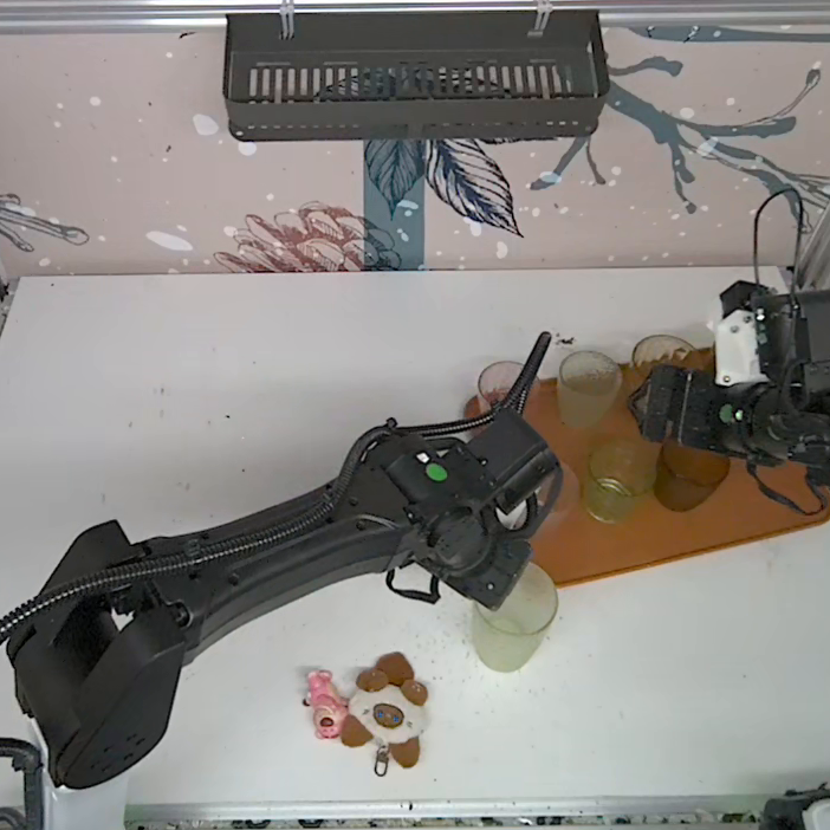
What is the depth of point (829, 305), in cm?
59.9
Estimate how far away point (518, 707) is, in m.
0.853
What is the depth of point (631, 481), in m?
0.983
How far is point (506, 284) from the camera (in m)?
1.241
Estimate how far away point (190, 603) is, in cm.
46.9
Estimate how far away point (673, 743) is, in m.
0.826
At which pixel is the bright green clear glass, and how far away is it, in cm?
(620, 477), 99.3 cm
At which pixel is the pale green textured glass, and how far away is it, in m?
(588, 381), 1.058 m
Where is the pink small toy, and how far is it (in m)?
(329, 707), 0.814 m
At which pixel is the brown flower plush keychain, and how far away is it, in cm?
(387, 702), 82.6 cm
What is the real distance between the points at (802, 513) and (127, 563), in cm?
49.1
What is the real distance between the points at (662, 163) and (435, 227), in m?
0.312
